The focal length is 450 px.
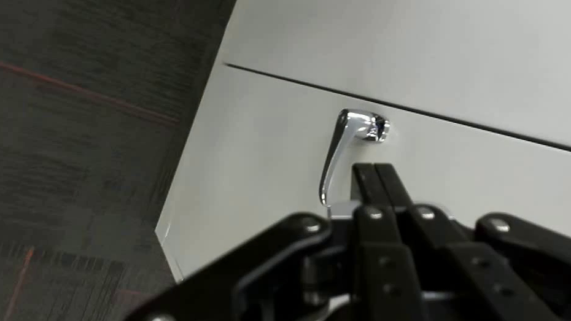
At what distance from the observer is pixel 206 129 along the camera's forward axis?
1.041 m

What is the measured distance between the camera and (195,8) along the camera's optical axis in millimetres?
1095

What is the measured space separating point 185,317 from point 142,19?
1076 mm

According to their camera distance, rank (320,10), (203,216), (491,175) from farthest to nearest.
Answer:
(203,216) → (320,10) → (491,175)

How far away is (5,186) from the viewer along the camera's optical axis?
1024 mm

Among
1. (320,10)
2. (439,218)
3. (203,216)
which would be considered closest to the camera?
(439,218)

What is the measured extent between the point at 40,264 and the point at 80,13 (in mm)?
599

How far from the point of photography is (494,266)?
9.7 centimetres

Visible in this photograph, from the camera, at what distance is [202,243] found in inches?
33.13

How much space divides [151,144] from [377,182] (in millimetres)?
1055

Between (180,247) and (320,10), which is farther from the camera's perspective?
(180,247)

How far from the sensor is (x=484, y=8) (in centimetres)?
38.6

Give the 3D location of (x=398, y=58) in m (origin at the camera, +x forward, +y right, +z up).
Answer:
(0.466, 0.119, 0.108)

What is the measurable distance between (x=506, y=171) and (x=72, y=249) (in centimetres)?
107.2

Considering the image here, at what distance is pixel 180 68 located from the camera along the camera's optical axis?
3.667ft

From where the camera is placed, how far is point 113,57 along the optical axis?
3.435 ft

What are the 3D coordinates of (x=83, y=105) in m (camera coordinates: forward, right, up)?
(1.048, -0.468, 0.129)

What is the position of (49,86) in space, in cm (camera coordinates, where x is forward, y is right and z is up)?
(100.8, -52.7, 16.6)

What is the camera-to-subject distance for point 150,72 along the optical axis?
1.091m

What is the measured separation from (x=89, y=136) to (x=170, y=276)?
0.444 meters

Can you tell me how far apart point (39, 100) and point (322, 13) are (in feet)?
2.302

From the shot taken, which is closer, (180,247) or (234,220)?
(234,220)
